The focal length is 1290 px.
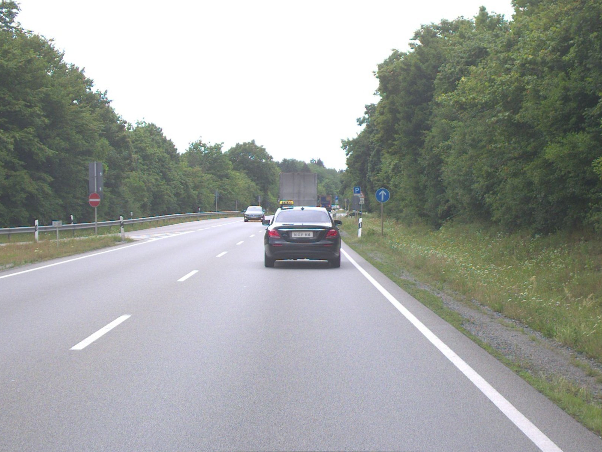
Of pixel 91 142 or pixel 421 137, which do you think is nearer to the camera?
pixel 421 137

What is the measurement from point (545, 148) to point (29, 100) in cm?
4786

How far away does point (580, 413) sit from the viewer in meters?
9.50

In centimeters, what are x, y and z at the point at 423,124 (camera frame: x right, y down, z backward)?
(574, -469, -6030)

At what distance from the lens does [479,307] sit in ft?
66.1

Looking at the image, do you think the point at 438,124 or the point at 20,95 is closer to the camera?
the point at 438,124

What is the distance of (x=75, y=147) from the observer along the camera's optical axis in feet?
253

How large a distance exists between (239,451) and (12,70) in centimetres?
6769

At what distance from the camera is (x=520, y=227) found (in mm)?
39921

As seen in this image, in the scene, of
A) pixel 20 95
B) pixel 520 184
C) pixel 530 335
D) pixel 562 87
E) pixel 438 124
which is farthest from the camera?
pixel 20 95

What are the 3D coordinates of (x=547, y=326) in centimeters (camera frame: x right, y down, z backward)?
(310, 126, -1624)

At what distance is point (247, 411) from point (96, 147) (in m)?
70.3

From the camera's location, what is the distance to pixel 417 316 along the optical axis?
17.7 metres

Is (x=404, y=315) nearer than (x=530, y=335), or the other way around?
(x=530, y=335)

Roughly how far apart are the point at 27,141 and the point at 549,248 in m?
44.2

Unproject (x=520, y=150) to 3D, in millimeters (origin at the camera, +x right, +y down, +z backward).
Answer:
(6098, -2089, -35777)

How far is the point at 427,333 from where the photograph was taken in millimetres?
15359

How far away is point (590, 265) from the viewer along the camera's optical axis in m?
27.5

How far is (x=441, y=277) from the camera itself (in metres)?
27.8

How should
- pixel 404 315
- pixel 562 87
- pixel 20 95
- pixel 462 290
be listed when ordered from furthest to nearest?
pixel 20 95
pixel 562 87
pixel 462 290
pixel 404 315

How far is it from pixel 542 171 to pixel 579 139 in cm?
263

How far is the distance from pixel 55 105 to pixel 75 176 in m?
4.47

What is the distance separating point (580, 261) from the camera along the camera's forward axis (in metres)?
27.7
